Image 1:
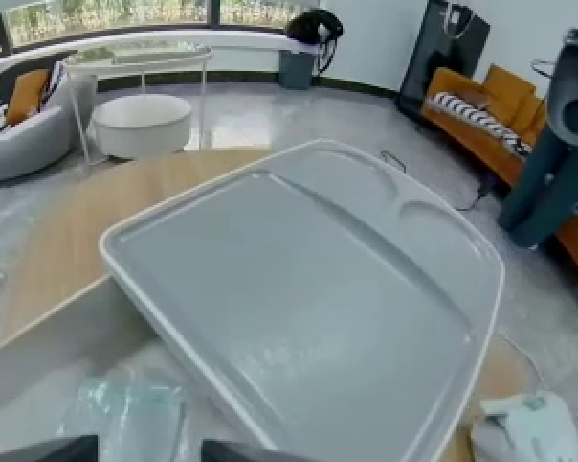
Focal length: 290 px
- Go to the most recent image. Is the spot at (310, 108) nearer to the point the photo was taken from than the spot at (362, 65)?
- Yep.
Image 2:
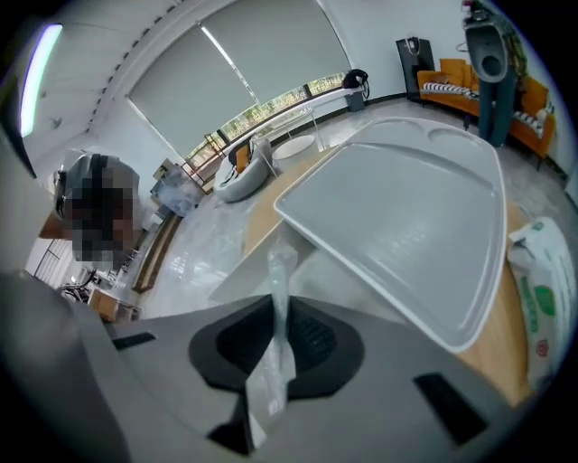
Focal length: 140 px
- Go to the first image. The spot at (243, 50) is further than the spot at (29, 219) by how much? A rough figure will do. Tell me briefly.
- The spot at (243, 50) is 1.6 m farther back.
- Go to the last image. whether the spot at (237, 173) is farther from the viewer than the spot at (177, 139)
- Nope.
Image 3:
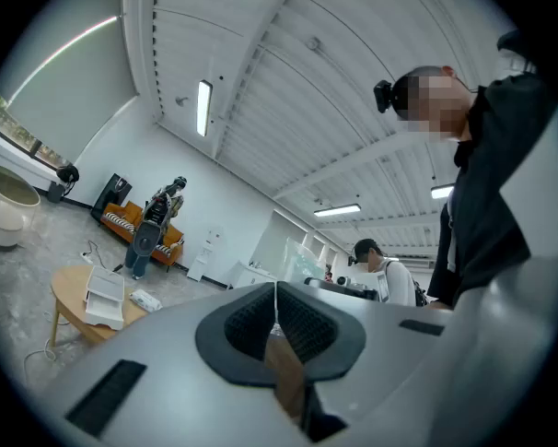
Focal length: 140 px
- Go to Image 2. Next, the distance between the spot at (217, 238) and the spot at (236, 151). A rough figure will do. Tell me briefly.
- 1.2 m or so.
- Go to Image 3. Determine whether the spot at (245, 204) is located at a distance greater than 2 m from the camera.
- Yep.
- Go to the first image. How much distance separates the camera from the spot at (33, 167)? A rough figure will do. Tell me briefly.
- 1.0 m or so.
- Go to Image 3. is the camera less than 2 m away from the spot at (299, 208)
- Nope.
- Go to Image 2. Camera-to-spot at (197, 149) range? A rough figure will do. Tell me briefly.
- Maybe 2.2 m.
